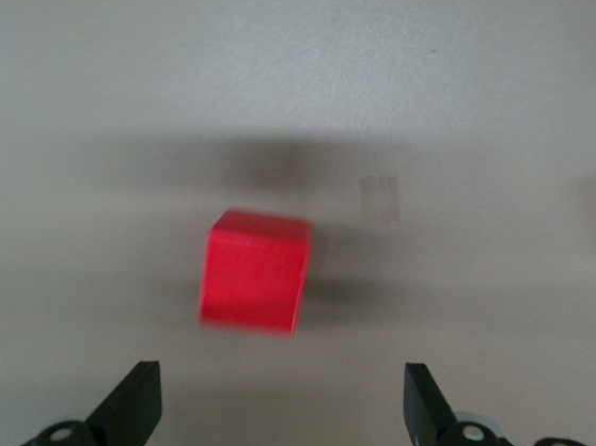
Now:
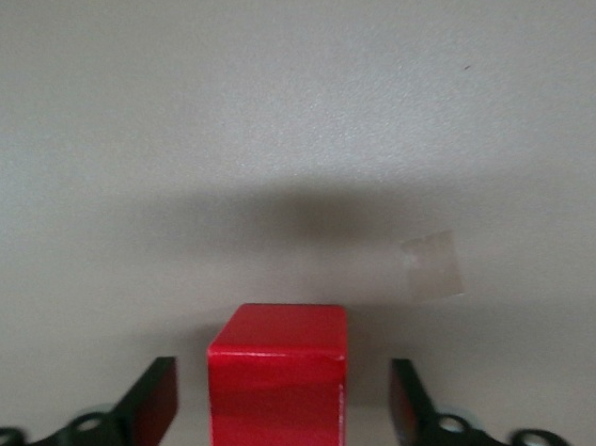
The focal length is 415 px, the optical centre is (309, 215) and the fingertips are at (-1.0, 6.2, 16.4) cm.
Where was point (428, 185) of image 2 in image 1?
[388, 138]
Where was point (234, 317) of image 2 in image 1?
[222, 216]
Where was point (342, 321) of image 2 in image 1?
[307, 229]
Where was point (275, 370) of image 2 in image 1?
[257, 248]
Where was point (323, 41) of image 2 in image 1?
[326, 5]
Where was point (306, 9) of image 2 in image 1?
out of view
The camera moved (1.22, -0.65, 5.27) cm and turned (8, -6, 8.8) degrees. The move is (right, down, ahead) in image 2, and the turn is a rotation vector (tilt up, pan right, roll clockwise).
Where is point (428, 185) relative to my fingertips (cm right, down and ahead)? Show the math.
In image 1: (388, 138)
Lens distortion: small
With the camera's turn undone = (388, 138) rotated by (-8, 6, -8.8) degrees = (424, 181)
Parallax in x = 424 − 428 = -4 px, too small to triangulate
Depth by eye ≈ 18.5 cm
Right of the camera = (x − centre x) × depth ÷ focal length = (428 − 309) × 18.5 ÷ 415 = 5.3 cm
Down from the camera = (y − centre y) × depth ÷ focal length = (185 − 215) × 18.5 ÷ 415 = -1.3 cm
From the fingertips = (right, down, depth) − fingertips = (5.3, -1.3, 18.5) − (-1.0, 6.2, 16.4) = (6.3, -7.5, 2.1) cm
If I closed now, would that point be between the fingertips? no
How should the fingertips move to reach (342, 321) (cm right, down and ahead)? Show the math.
In image 1: (307, 229)
Lens distortion: small
With the camera's turn undone = (307, 229) rotated by (-8, 6, -8.8) degrees = (358, 284)
Parallax in y = 284 − 321 = -37 px
Pixels from centre = 284 − 215 = 69 px
Depth = (focal length × move down − pixels from centre × move ahead) ÷ parallax = (415 × (-0.65) − 69 × 5.27) ÷ (-37) = (-269.75 − 363.63) ÷ (-37) = -633.38 ÷ (-37) = 17.1 cm
Right of the camera = (x − centre x) × depth ÷ focal length = (342 − 309) × 17.1 ÷ 415 = 1.4 cm
Down from the camera = (y − centre y) × depth ÷ focal length = (321 − 215) × 17.1 ÷ 415 = 4.4 cm
From the fingertips = (right, down, depth) − fingertips = (1.4, 4.4, 17.1) − (-1.0, 6.2, 16.4) = (2.4, -1.8, 0.7) cm
If I closed now, would that point be between the fingertips? maybe
